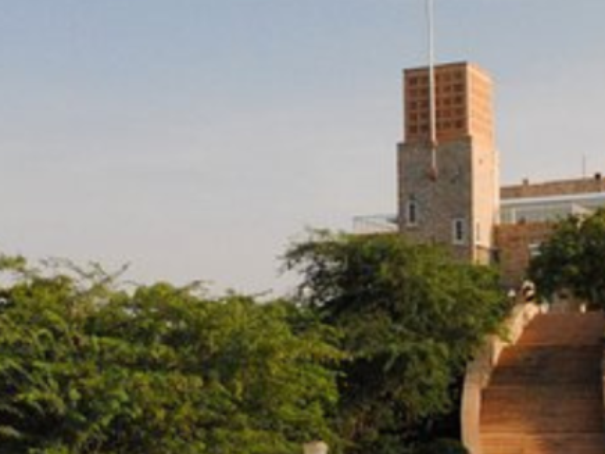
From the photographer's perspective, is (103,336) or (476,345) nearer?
(103,336)

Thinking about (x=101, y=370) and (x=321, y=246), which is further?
(x=321, y=246)

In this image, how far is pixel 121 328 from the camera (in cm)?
1978

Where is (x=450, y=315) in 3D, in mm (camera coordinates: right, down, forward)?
(3455, 2081, 28159)

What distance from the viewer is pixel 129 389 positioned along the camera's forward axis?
57.7 feet

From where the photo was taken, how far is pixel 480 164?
41424 mm

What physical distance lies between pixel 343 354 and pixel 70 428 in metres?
6.95

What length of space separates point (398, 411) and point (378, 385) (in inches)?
48.0

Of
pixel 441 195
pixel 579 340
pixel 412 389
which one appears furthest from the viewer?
pixel 441 195

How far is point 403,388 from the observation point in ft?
85.3

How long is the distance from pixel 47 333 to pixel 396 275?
11479mm

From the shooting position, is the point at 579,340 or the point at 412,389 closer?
the point at 412,389

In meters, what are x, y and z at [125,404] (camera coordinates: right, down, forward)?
(-2.58, 2.59, 17.43)

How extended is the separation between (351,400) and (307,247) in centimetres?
470

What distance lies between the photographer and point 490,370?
3156cm

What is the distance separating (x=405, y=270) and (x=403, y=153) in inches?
560

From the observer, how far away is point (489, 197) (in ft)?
139

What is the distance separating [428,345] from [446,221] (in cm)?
1557

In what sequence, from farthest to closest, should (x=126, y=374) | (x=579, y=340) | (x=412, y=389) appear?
(x=579, y=340)
(x=412, y=389)
(x=126, y=374)

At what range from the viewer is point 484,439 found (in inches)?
1057

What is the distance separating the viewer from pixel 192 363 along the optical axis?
19.4 m

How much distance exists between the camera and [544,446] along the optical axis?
26561 mm

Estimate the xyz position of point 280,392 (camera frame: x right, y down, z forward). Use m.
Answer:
(-0.36, 2.77, 20.12)
